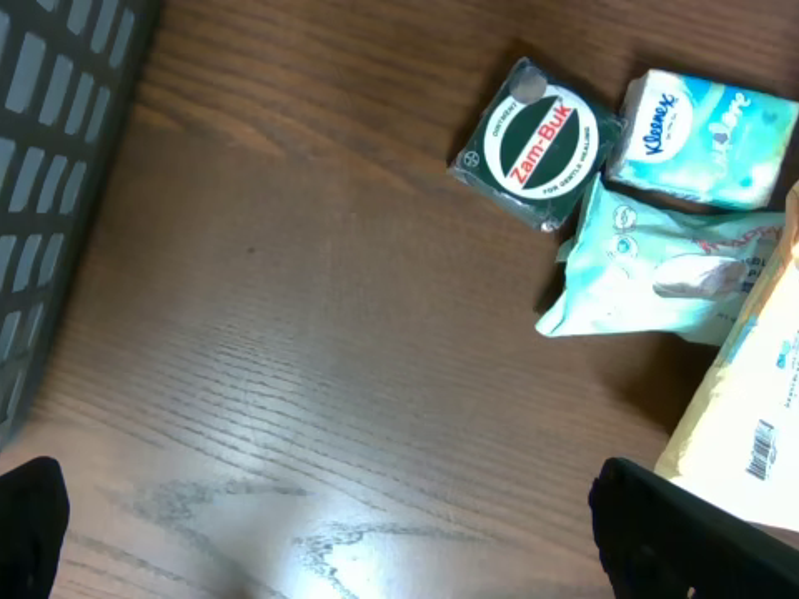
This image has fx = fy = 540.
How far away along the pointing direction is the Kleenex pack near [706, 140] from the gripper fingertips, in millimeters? 195 mm
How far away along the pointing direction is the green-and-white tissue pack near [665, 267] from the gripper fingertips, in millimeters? 170 mm
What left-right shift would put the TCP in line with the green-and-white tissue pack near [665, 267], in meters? Right: 0.165 m
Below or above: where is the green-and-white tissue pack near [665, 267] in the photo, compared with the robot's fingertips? Above
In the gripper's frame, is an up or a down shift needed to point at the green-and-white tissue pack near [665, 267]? Down
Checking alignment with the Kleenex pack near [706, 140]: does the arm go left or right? Right
